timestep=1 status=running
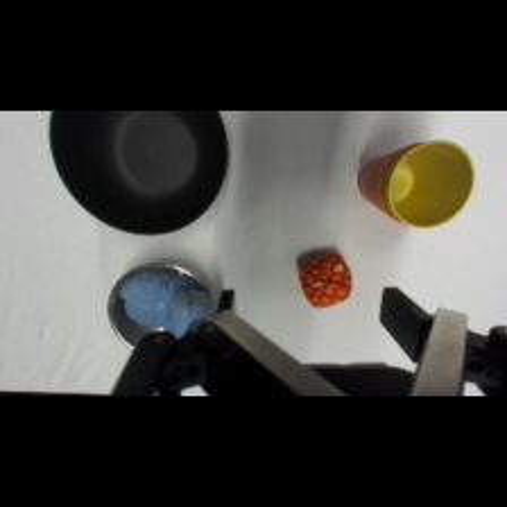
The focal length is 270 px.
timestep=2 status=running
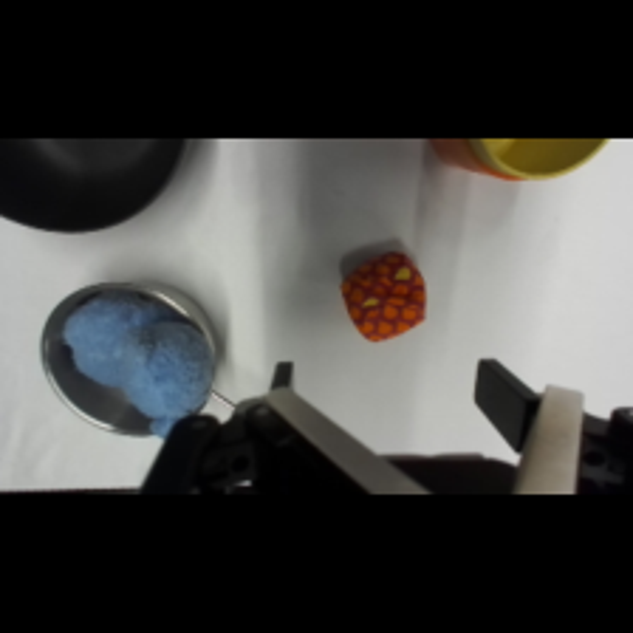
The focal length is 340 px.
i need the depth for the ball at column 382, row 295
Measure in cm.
The ball at column 382, row 295 sits about 24.6 cm away.

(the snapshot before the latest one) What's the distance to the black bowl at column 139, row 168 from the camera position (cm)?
It's about 33.3 cm away.

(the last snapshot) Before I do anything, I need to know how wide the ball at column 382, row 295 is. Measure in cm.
Maybe 6.0 cm.

